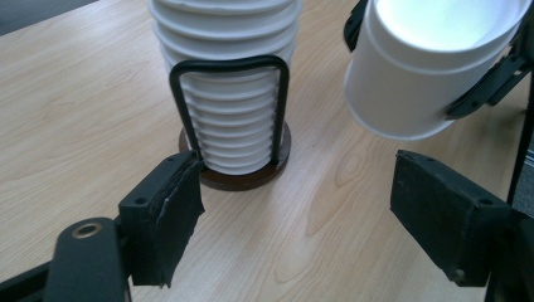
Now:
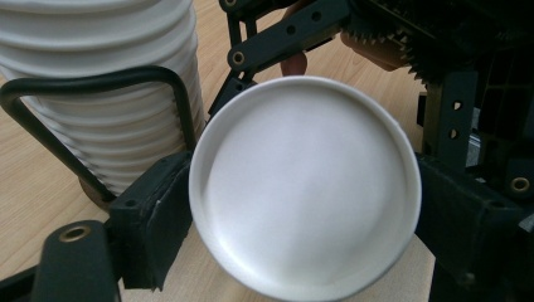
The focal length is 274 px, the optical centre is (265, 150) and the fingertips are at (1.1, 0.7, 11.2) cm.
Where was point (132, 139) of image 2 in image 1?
[239, 113]
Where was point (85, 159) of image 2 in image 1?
[198, 130]
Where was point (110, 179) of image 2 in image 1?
[210, 149]
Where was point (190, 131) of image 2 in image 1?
[281, 112]
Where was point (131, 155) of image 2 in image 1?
[233, 128]
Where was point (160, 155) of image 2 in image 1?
[253, 130]
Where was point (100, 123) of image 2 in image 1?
[221, 98]
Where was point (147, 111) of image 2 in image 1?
[256, 91]
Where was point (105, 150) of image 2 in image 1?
[216, 122]
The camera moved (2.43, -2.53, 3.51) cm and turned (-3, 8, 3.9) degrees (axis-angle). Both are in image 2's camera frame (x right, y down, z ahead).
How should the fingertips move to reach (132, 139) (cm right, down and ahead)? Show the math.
In image 1: (239, 113)
Lens distortion: small
Without the rotation = (239, 113) rotated by (3, -8, -3.9) degrees = (196, 100)
Parallax in x = 196 - 132 = 64 px
Pixels from centre = 196 - 265 = -69 px
Depth = (focal length * move right - pixels from centre * move ahead) / parallax = (274 * 2.43 - (-69) * 3.51) / 64 = (665.82 - (-242.19)) / 64 = 908.01 / 64 = 14.2 cm
Right of the camera = (x - centre x) * depth / focal length = (132 - 265) * 14.2 / 274 = -6.9 cm
Down from the camera = (y - centre y) * depth / focal length = (139 - 150) * 14.2 / 274 = -0.6 cm
From the fingertips = (right, down, depth) - fingertips = (-6.9, -0.6, 14.2) - (1.1, 0.7, 11.2) = (-8.0, -1.3, 3.0) cm
Between the fingers? no
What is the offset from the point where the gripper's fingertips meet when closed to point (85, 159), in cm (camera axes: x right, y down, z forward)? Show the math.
In image 1: (198, 130)
Lens distortion: small
Without the rotation = (198, 130) rotated by (3, -8, -3.9) degrees = (154, 120)
Parallax in x = 154 - 85 = 69 px
Pixels from centre = 154 - 265 = -111 px
Depth = (focal length * move right - pixels from centre * move ahead) / parallax = (274 * 2.43 - (-111) * 3.51) / 69 = (665.82 - (-389.61)) / 69 = 1055.43 / 69 = 15.3 cm
Right of the camera: about -10.2 cm
Down from the camera: about 0.5 cm
From the fingertips = (right, down, depth) - fingertips = (-10.2, 0.5, 15.3) - (1.1, 0.7, 11.2) = (-11.3, -0.2, 4.1) cm
Between the fingers? no
